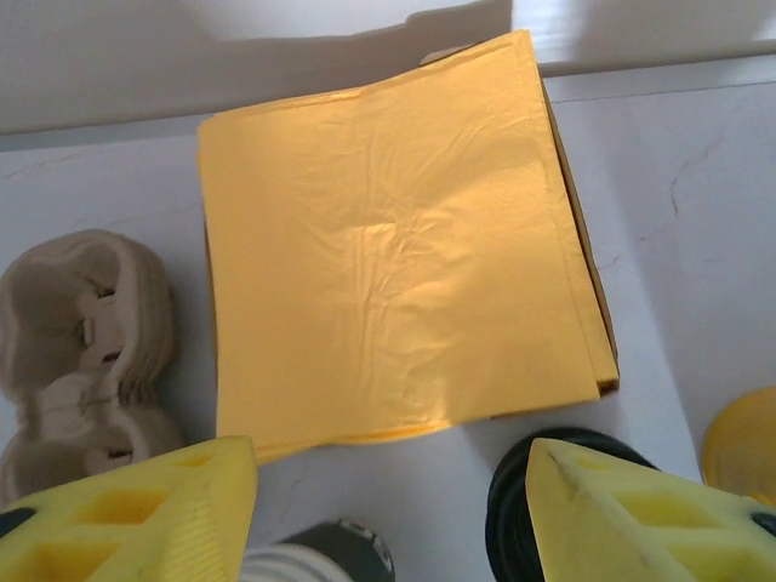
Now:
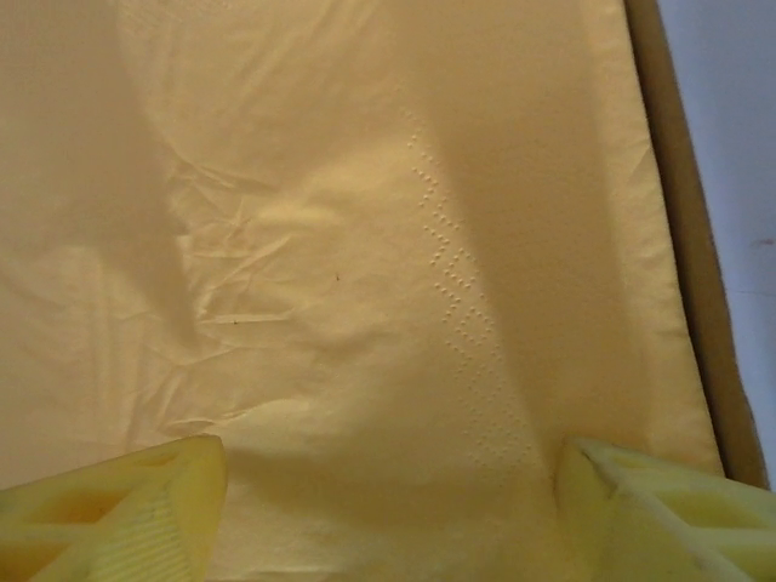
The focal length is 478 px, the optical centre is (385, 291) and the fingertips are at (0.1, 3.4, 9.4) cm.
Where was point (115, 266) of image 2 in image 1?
[365, 235]
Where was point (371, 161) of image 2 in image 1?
[466, 195]
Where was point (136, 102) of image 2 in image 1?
[376, 177]
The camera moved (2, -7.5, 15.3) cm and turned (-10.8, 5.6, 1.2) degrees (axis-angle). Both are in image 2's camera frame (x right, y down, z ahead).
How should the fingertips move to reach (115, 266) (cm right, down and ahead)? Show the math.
Match in image 1: (365, 235)
Lens distortion: small
Corrected for the turn = (365, 235) rotated by (10.8, -5.6, -1.2) degrees = (314, 140)
Parallax in x = 314 - 115 = 199 px
Pixels from centre = 314 - 385 = -71 px
Depth = (focal length × move right - pixels from centre × move ahead) / parallax = (478 × 2 - (-71) × 15.3) / 199 = (956 - (-1086.3)) / 199 = 2042.3 / 199 = 10.3 cm
Right of the camera = (x - centre x) × depth / focal length = (115 - 385) × 10.3 / 478 = -5.8 cm
Down from the camera = (y - centre y) × depth / focal length = (266 - 291) × 10.3 / 478 = -0.5 cm
Offset = (right, down, depth) - fingertips = (-5.8, -0.5, 10.3) - (0.1, 3.4, 9.4) = (-5.9, -3.9, 0.9) cm
Would closing now pinch that exact spot? no
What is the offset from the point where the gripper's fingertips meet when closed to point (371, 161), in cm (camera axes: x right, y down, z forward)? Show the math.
Match in image 1: (466, 195)
Lens distortion: small
Corrected for the turn = (466, 195) rotated by (10.8, -5.6, -1.2) degrees = (419, 97)
Parallax in y = 97 - 161 = -64 px
Pixels from centre = 97 - 291 = -194 px
Depth = (focal length × move down - pixels from centre × move ahead) / parallax = (478 × (-7.5) - (-194) × 15.3) / (-64) = (-3585 - (-2968.2)) / (-64) = -616.8 / (-64) = 9.6 cm
Right of the camera = (x - centre x) × depth / focal length = (371 - 385) × 9.6 / 478 = -0.3 cm
Down from the camera = (y - centre y) × depth / focal length = (161 - 291) × 9.6 / 478 = -2.6 cm
Offset = (right, down, depth) - fingertips = (-0.3, -2.6, 9.6) - (0.1, 3.4, 9.4) = (-0.4, -6.0, 0.2) cm
Would closing now pinch that exact spot? no
